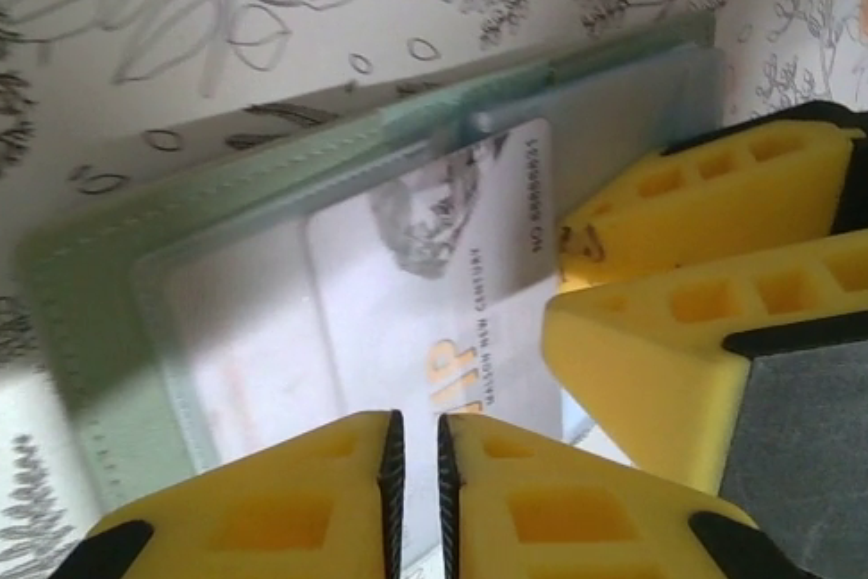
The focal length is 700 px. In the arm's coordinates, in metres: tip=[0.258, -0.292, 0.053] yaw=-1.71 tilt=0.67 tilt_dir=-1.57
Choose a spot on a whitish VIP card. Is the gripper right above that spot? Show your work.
Whitish VIP card: at (434, 261)
Going straight down, the gripper lands at: (307, 346)
Offset right in the image ≈ 0.027 m
Offset up in the image ≈ 0.008 m
Image right, in the arm's axes = (cos(yaw), sin(yaw)) = (cos(-1.71), sin(-1.71)) = (-0.139, -0.990)
Image up, in the arm's axes = (-sin(yaw), cos(yaw)) = (0.990, -0.139)
Move = offset right · image right + offset up · image up = 0.027 · (-0.139, -0.990) + 0.008 · (0.990, -0.139) = (0.004, -0.028) m
New position = tip + move = (0.258, -0.292) + (0.004, -0.028) = (0.262, -0.320) m
Distance to move = √(0.004² + (-0.028)²) = 0.028 m
Lined up (within 0.02 m)? 0.028 ≥ 0.02, so no
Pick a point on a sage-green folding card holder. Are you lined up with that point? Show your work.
Sage-green folding card holder: at (77, 261)
Going straight down, the gripper lands at: (307, 346)
Offset right in the image ≈ -0.030 m
Offset up in the image ≈ 0.023 m
Image right, in the arm's axes = (cos(yaw), sin(yaw)) = (cos(-1.71), sin(-1.71)) = (-0.139, -0.990)
Image up, in the arm's axes = (-sin(yaw), cos(yaw)) = (0.990, -0.139)
Move = offset right · image right + offset up · image up = -0.030 · (-0.139, -0.990) + 0.023 · (0.990, -0.139) = (0.027, 0.027) m
New position = tip + move = (0.258, -0.292) + (0.027, 0.027) = (0.285, -0.265) m
Distance to move = √(0.027² + 0.027²) = 0.038 m
Lined up (within 0.02 m)? 0.038 ≥ 0.02, so no
